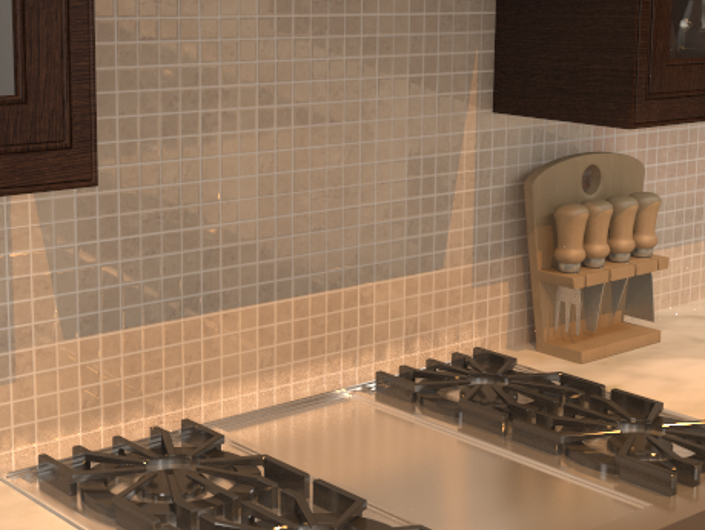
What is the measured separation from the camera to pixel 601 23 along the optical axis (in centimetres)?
210

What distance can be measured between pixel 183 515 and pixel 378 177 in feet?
2.36

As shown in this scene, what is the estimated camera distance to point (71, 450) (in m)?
1.88

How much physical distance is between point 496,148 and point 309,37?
0.46 metres

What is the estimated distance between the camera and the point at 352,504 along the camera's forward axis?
1.65 metres

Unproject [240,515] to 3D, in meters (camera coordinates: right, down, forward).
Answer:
(-0.14, 0.31, 1.70)

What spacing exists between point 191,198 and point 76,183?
465 millimetres

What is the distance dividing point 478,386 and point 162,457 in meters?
0.52

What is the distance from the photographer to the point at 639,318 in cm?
250

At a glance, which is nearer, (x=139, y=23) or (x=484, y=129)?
(x=139, y=23)

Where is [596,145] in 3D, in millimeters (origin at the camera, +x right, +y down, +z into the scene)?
(455, -223, 2504)

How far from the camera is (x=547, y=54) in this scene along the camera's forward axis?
220 cm

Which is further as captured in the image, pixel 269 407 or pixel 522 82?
pixel 522 82

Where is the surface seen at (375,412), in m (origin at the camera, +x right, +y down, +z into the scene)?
(0.04, 0.22, 2.09)

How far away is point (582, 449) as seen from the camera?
1895mm

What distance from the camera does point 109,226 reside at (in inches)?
73.3

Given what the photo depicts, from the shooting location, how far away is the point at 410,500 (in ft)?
5.74

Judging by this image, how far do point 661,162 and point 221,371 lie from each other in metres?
1.07

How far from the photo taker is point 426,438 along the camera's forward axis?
197 centimetres

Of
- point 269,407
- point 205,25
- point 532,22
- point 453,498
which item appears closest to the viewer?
point 453,498

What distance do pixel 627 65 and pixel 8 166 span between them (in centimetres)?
104

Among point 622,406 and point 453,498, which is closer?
point 453,498

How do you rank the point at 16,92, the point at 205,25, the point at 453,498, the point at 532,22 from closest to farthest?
the point at 16,92 < the point at 453,498 < the point at 205,25 < the point at 532,22
